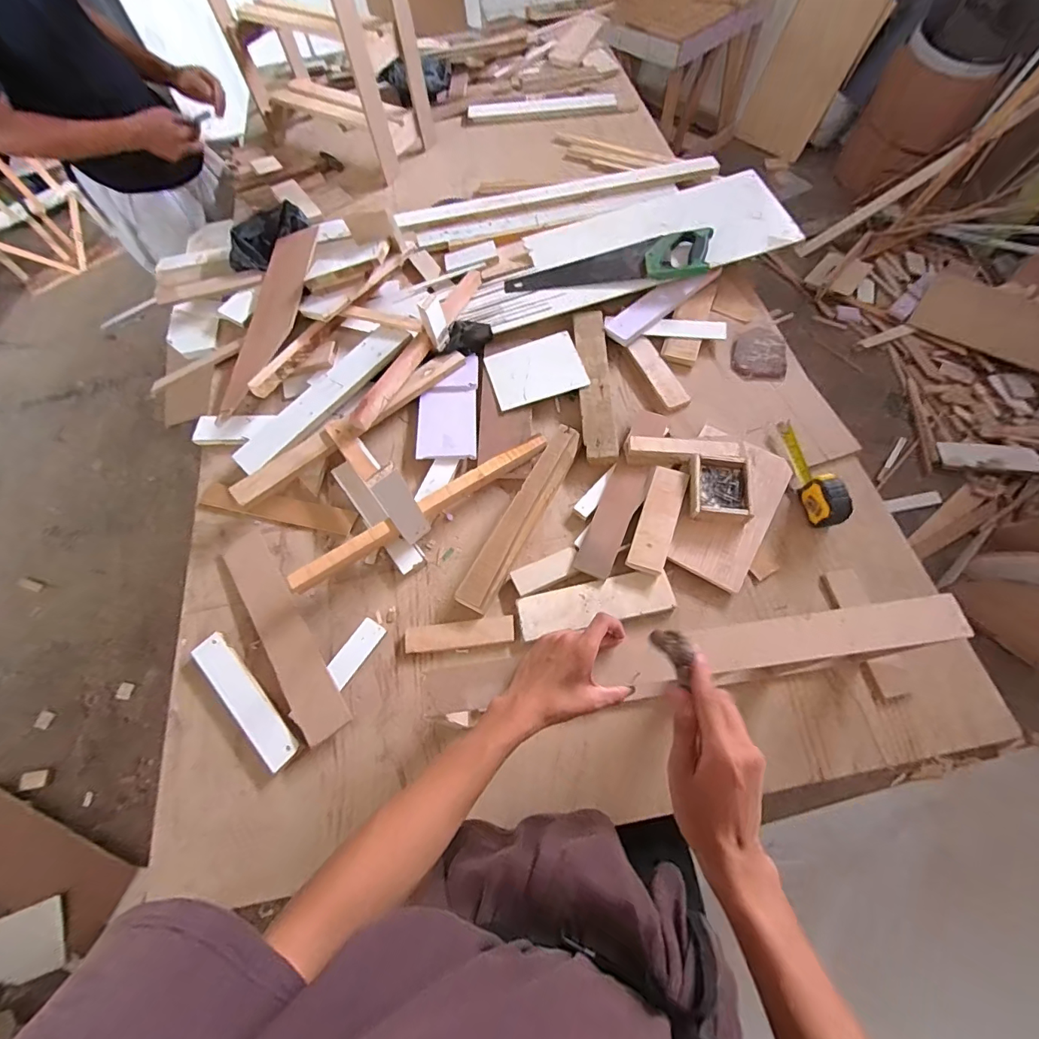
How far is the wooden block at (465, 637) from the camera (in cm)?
75.7
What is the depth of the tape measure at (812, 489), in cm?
80.3
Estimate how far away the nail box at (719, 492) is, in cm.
80.9
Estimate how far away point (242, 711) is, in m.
0.722
